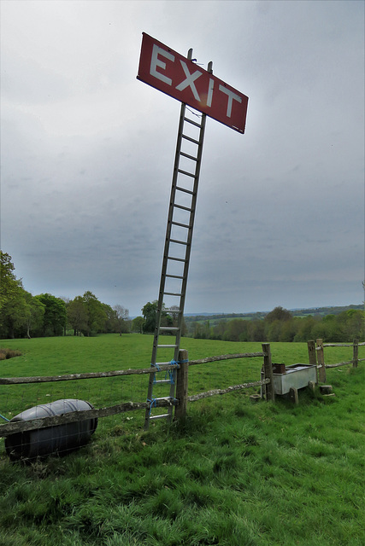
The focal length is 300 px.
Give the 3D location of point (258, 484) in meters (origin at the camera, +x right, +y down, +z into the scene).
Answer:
(0.91, 2.52, 3.59)

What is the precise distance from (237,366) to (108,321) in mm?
62350

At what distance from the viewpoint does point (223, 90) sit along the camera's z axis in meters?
5.71

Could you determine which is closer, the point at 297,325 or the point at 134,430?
the point at 134,430

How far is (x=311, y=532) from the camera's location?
2.83 metres

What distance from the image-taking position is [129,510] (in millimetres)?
2938

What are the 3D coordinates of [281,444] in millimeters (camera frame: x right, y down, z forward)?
(1594, 2755, 4840)

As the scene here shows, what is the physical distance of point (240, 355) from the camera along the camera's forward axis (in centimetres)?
655

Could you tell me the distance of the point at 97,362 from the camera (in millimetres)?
20031

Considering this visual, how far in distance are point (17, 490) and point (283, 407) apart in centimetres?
519

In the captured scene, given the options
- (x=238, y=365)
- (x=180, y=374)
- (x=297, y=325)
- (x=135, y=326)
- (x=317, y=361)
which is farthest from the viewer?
(x=135, y=326)

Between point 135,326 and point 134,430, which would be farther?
point 135,326

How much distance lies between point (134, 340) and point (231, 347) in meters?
19.2

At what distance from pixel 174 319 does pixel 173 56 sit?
4490 mm

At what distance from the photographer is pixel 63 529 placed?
272 cm

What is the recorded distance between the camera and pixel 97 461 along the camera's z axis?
3.87 meters

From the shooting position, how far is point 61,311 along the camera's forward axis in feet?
205

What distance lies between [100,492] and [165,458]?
1065 millimetres

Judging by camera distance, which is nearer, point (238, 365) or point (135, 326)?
point (238, 365)

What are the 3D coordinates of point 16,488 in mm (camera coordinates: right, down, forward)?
(-1741, 2266, 3160)

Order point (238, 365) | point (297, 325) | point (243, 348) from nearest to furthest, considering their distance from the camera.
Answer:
point (238, 365), point (243, 348), point (297, 325)

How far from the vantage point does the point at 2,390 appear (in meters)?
10.7

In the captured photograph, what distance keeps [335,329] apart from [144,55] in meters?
49.0
